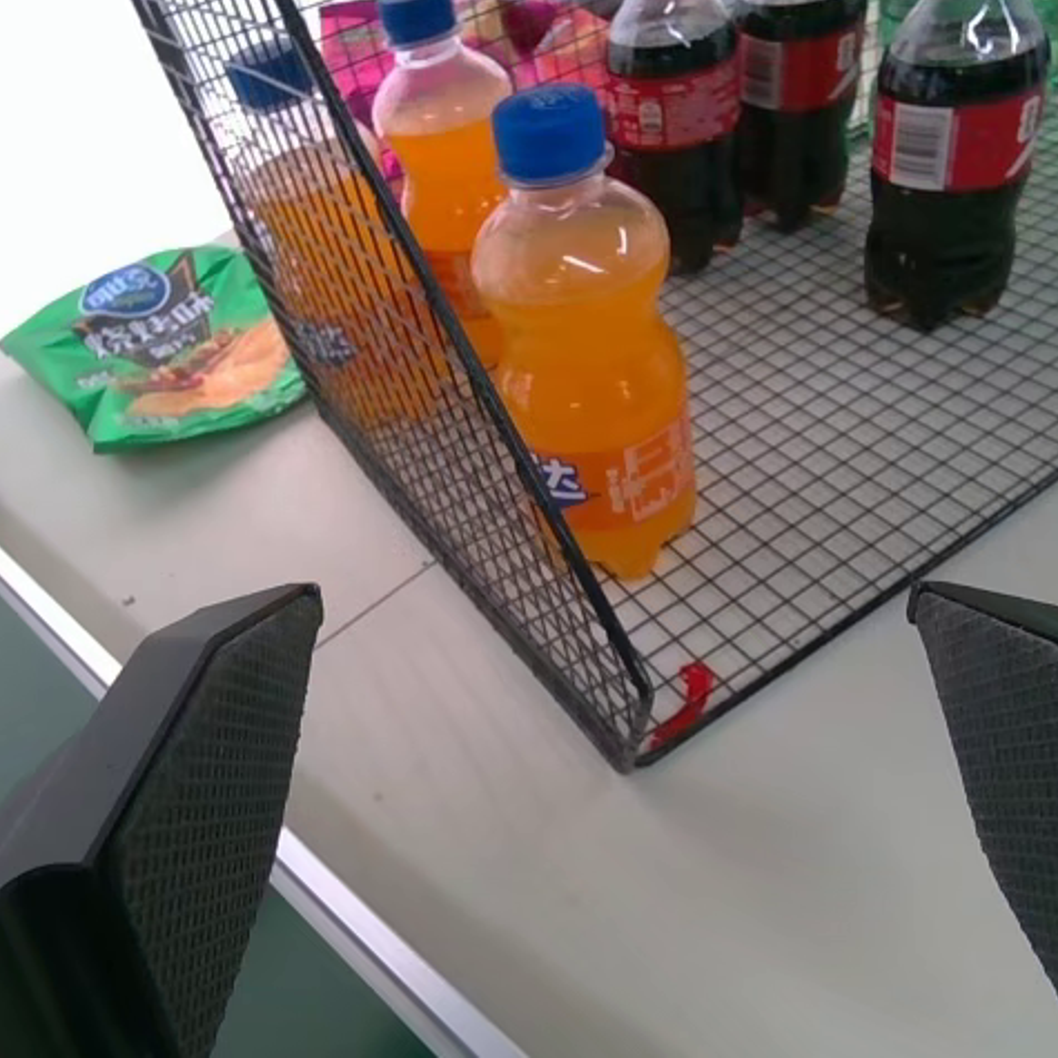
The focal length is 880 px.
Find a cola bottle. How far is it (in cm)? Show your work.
Pixel: (963, 76)
Edge pixels: (875, 145), (1029, 167)
Span in pixels = √((1029 − 875)² + (167 − 145)²) = 156 px
Physical span ≈ 5.8 cm
Depth = focal length × physical span ÷ span in pixels = 880 × 5.8 ÷ 156 = 32.7 cm
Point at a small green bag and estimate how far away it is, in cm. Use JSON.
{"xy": [165, 350], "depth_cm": 48.5}
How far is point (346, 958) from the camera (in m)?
0.178
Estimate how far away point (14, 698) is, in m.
0.248
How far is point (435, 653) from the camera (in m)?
0.316
